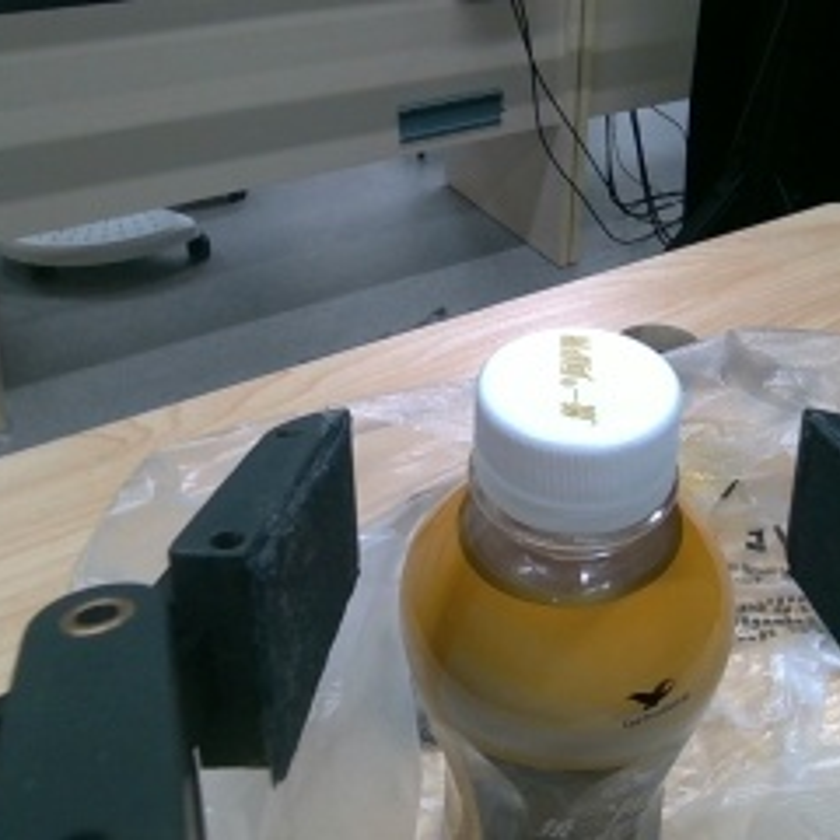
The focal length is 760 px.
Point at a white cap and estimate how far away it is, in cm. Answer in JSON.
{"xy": [579, 390], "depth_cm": 10.7}
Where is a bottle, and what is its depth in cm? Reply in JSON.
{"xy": [568, 621], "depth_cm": 11.3}
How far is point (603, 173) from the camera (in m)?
1.649
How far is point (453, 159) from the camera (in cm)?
197.8
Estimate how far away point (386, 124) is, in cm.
133.7
